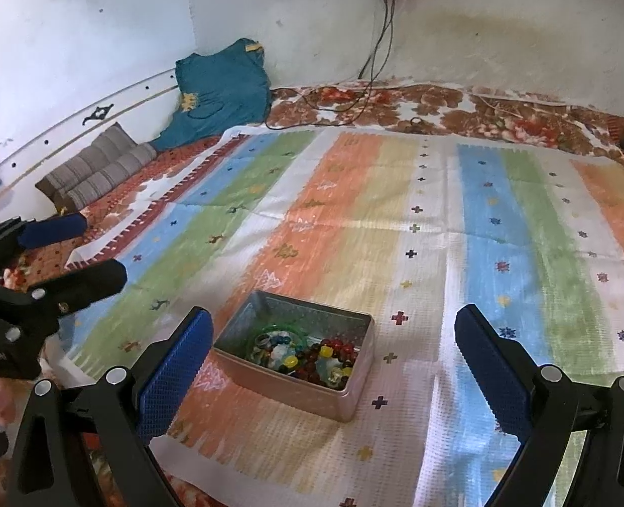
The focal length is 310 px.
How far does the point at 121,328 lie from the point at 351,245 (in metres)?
0.377

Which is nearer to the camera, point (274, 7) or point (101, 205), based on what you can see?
point (101, 205)

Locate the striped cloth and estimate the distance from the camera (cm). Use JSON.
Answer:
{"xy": [441, 221], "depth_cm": 48.1}

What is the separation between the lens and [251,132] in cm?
93.0

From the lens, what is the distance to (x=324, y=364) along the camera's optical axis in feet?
1.044

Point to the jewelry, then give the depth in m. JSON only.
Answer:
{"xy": [305, 354], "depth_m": 0.324}

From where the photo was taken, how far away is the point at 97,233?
0.589 meters

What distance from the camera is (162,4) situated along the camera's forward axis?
35.84 inches

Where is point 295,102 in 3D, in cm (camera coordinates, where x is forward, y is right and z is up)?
(103.0, -6.9, 54.7)

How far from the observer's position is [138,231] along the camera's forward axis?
0.591 metres

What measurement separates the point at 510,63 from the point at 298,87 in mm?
824

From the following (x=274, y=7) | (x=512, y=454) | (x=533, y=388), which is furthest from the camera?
(x=274, y=7)

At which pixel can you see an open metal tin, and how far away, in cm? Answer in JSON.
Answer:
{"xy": [335, 399], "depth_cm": 24.2}

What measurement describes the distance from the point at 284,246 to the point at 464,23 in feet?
3.135

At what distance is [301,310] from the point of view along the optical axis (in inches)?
13.11

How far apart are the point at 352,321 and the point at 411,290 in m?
0.122

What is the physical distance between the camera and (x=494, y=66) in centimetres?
77.9

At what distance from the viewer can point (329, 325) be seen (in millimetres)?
328

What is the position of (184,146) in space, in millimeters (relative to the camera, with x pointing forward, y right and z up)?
(929, -434, 346)

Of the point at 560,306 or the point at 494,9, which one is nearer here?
the point at 560,306
